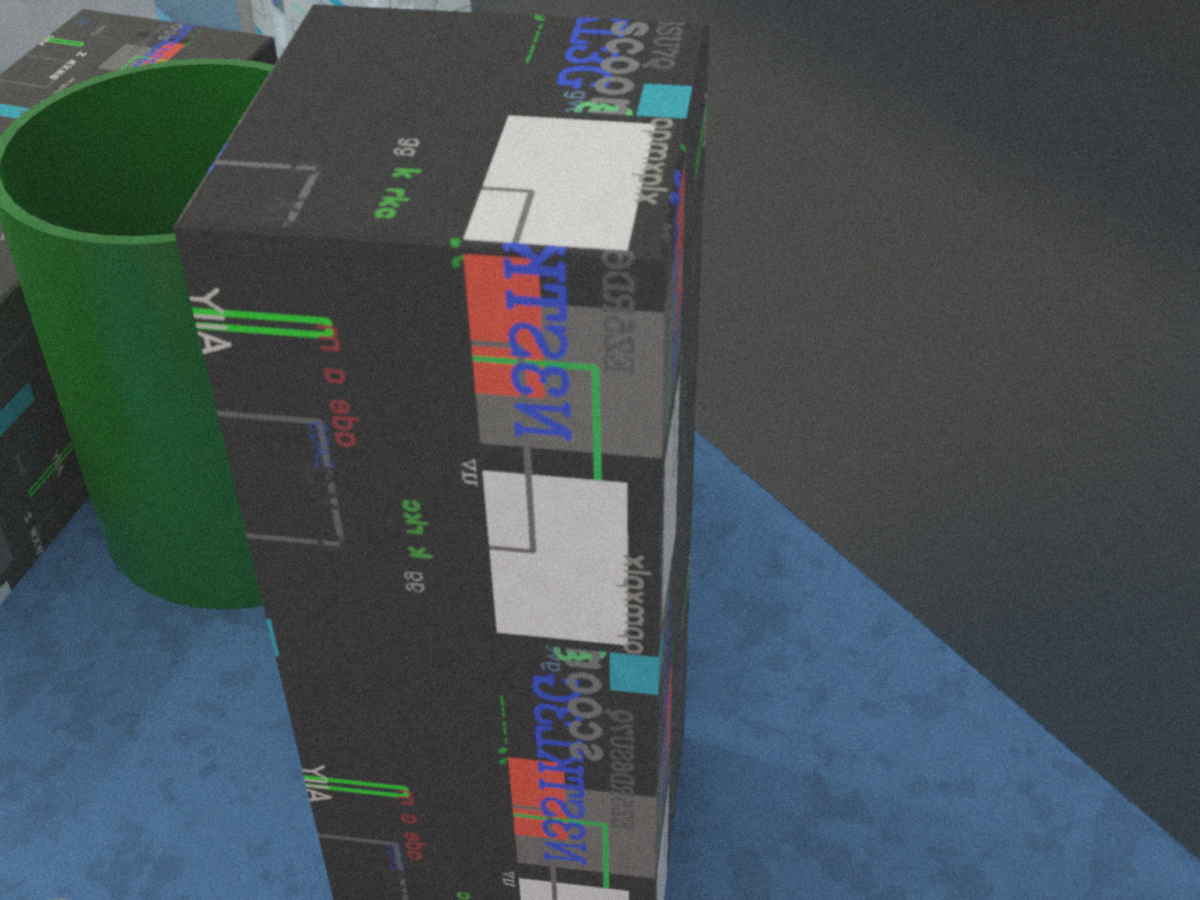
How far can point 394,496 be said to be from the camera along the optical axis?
0.762ft

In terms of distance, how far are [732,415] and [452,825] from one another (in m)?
0.375

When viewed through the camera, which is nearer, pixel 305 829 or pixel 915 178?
pixel 305 829

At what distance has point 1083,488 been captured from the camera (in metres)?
0.484

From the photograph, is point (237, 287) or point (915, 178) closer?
point (237, 287)

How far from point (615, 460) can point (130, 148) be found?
0.225m

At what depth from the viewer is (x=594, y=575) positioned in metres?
0.238

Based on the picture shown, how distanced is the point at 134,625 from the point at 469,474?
0.202m

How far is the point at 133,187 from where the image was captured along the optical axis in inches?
15.71

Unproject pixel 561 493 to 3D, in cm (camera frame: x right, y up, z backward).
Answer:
(-0.6, -0.6, -22.7)

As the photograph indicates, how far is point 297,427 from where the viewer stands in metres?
0.226

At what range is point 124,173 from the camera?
0.395 m

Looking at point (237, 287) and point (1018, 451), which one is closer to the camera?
point (237, 287)

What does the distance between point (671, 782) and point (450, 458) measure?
0.417ft

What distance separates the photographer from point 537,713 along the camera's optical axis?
0.862 feet

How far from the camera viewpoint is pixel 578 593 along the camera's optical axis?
241 mm

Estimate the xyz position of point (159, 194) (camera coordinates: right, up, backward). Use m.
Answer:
(-0.116, 0.068, -0.404)

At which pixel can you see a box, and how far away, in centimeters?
[468,433], 22.2 centimeters
